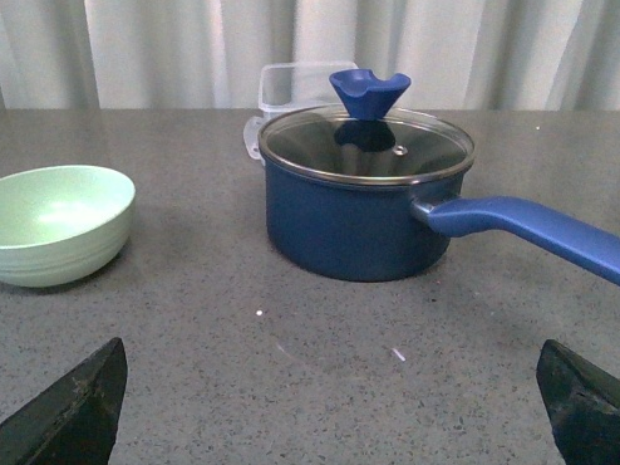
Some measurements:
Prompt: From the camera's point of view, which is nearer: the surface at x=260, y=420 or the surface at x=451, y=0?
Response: Weighing the surface at x=260, y=420 against the surface at x=451, y=0 for camera distance, the nearer is the surface at x=260, y=420.

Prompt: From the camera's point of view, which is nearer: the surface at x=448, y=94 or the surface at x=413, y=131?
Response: Weighing the surface at x=448, y=94 against the surface at x=413, y=131 for camera distance, the nearer is the surface at x=413, y=131.

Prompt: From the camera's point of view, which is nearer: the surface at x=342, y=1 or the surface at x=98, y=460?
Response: Weighing the surface at x=342, y=1 against the surface at x=98, y=460 for camera distance, the nearer is the surface at x=98, y=460.

